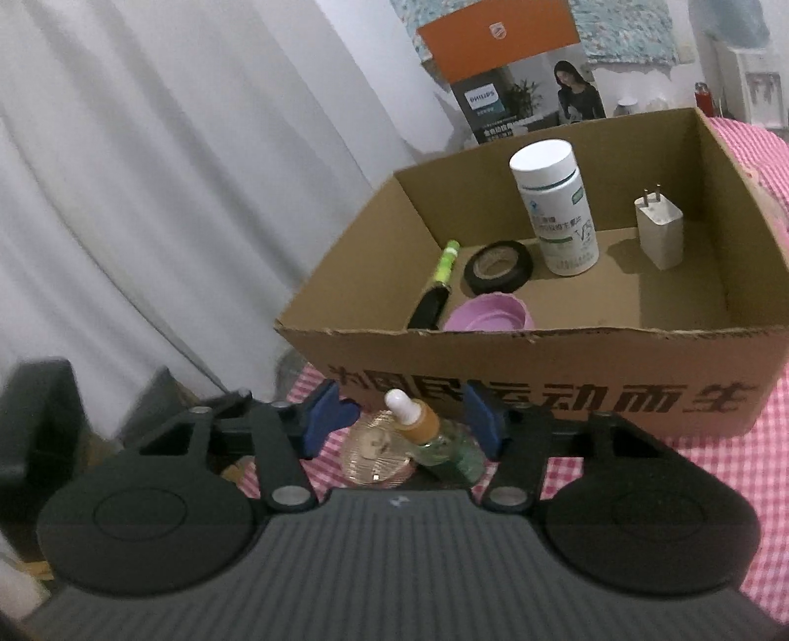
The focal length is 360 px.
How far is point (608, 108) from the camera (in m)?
1.32
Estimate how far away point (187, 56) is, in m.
0.91
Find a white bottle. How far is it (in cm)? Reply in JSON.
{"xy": [546, 172], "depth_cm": 24.7}
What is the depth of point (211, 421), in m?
0.08
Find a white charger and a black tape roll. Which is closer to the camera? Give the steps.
White charger: at (661, 236), depth ≈ 23.3 cm
Black tape roll: at (502, 266), depth ≈ 34.7 cm
Compare the depths: 23.3 < 34.7
Closer: white charger
